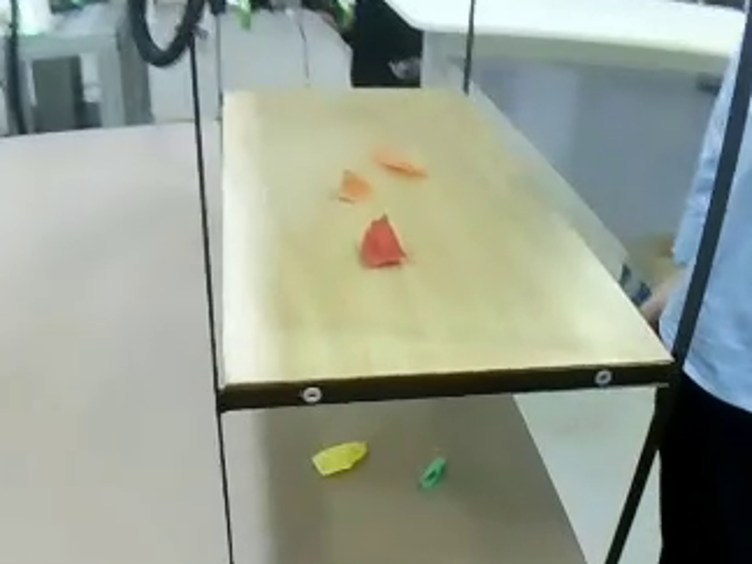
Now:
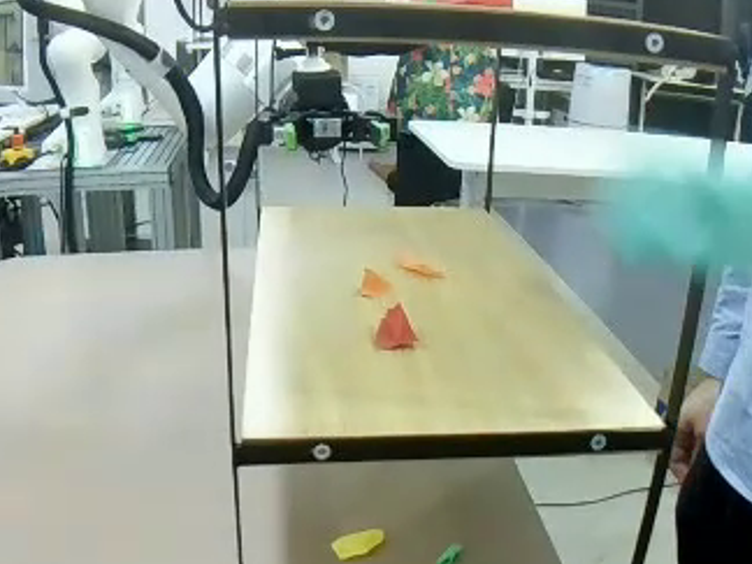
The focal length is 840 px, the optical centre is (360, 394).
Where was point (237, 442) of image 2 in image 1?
[221, 385]
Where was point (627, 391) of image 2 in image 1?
[631, 316]
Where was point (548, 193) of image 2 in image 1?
[512, 51]
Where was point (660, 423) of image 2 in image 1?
[667, 356]
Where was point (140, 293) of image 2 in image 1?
[95, 178]
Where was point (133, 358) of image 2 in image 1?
[91, 252]
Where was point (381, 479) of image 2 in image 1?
hidden
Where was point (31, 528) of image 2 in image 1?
out of view
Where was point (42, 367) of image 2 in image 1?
out of view
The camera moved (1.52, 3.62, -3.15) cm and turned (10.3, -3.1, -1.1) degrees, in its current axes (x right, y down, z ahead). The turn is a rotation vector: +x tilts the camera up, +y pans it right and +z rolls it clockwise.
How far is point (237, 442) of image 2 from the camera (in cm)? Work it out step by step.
Match in image 1: (221, 385)
Lens distortion: small
Without the rotation = (221, 385) rotated by (-10.3, 3.1, 1.1) degrees = (265, 535)
Disparity in y = 535 − 442 = 93 px
Pixels from centre = 535 − 394 = 141 px
Depth = (focal length × move down − pixels from centre × move ahead) ÷ disparity = (840 × 3.62 − 141 × (-3.15)) ÷ 93 = (3040.8 − (-444.15)) ÷ 93 = 3484.95 ÷ 93 = 37.5 cm
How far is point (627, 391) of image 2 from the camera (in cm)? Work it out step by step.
Match in image 1: (631, 316)
Lens distortion: too large to triangulate
Depth ≈ 41.6 cm
